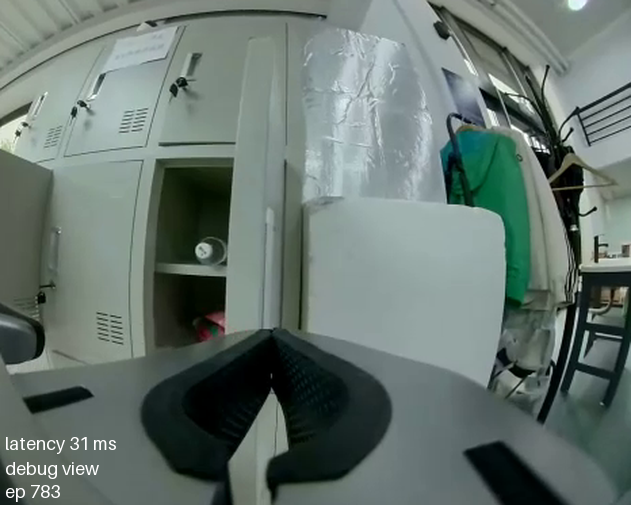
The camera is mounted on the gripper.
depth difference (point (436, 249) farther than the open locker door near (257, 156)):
26 cm
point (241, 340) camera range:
10 cm
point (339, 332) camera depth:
33 cm
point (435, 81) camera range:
96 cm
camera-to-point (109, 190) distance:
27 cm
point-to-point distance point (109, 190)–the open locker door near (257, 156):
41 cm
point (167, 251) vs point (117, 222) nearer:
point (117, 222)
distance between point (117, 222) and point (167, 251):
13 cm
